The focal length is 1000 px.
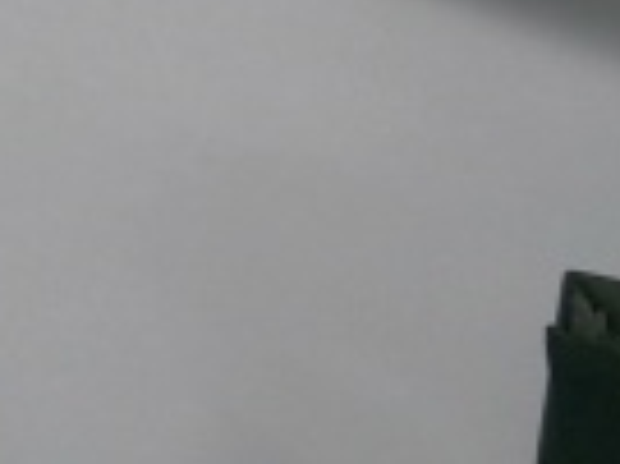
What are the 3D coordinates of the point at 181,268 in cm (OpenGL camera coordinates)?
(-2.7, -0.8, -20.6)

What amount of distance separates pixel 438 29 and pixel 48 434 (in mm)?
117

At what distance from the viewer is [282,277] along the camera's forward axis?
0.661ft

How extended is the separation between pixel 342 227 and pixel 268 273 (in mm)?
17

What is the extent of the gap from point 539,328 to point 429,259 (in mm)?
24

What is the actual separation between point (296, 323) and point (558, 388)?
0.326 feet

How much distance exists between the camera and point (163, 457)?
189 millimetres

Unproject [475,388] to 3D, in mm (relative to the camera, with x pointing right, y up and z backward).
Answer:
(29, -28, -186)

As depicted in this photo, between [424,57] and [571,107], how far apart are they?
0.03 m

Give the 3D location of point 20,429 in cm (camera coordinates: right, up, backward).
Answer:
(-5.9, -4.0, -19.6)

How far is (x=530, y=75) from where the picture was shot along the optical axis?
0.21 meters

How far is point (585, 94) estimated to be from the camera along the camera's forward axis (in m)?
0.21

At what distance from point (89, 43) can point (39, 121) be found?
0.02 meters

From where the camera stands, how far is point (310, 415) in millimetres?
189

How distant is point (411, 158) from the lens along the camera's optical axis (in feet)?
0.68

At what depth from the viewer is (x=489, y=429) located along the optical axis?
18.3cm

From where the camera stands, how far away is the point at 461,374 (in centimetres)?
18.8

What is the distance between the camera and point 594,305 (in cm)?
9.8
